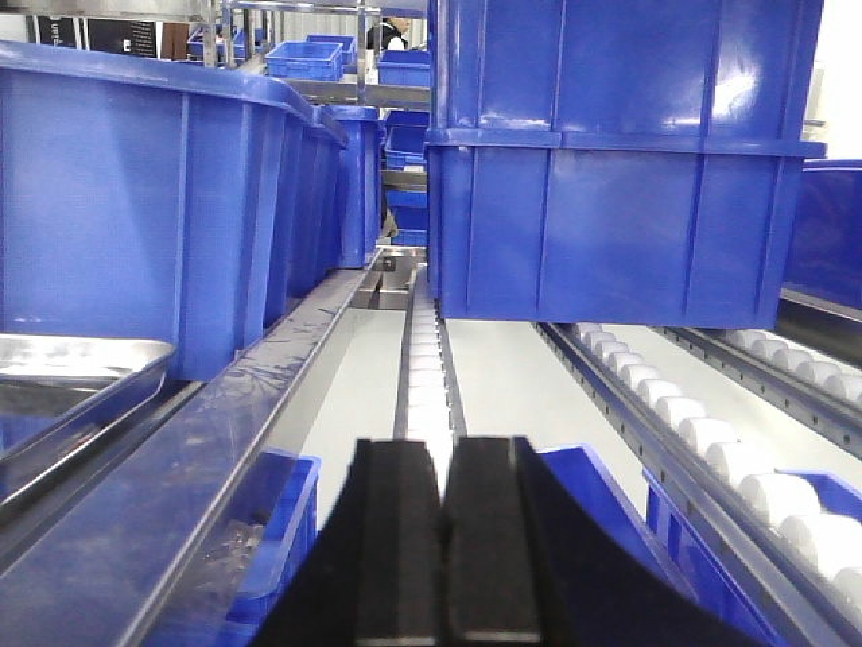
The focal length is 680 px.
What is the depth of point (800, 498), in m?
0.297
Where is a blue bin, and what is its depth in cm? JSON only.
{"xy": [139, 223], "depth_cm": 36.4}
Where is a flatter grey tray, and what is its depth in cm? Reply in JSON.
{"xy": [68, 387], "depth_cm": 33.5}
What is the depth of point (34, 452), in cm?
26.3
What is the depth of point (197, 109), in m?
0.349
